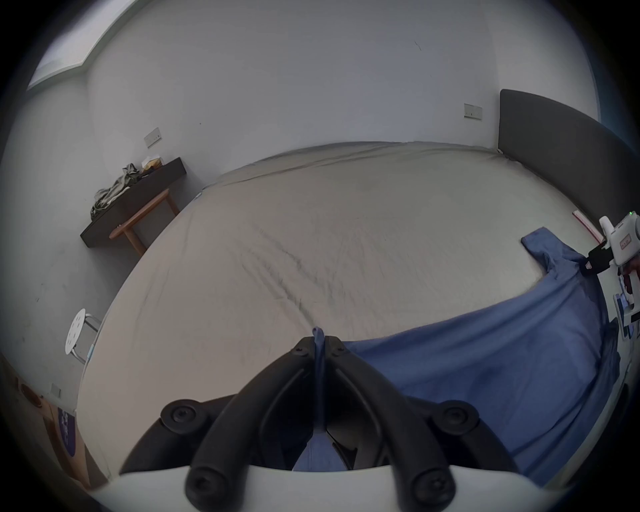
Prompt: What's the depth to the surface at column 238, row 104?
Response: It's about 79.4 centimeters away.

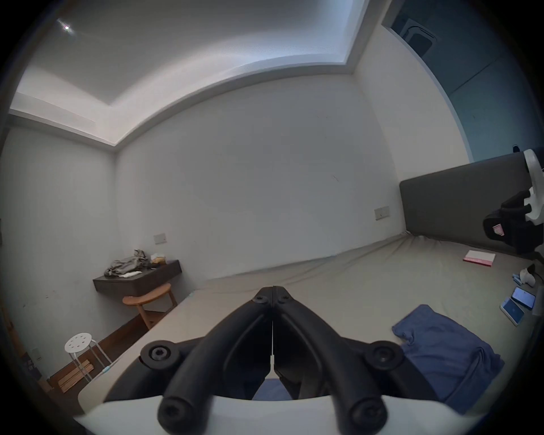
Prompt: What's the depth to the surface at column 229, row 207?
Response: It's about 136.1 centimeters away.

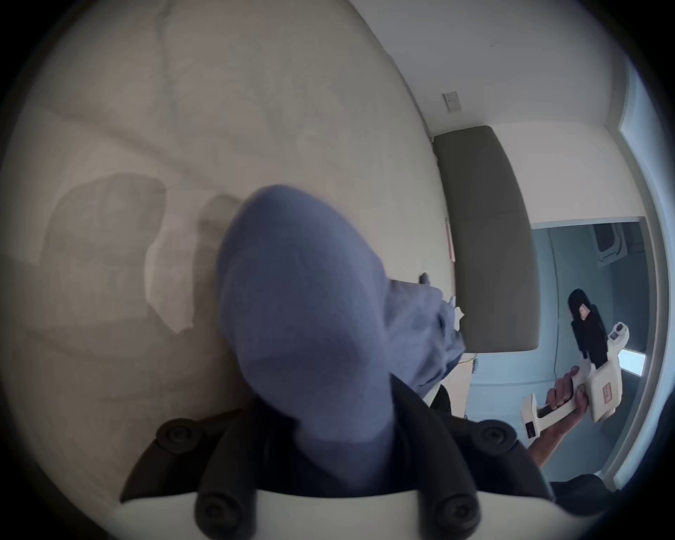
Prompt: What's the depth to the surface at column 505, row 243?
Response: It's about 82.0 centimeters away.

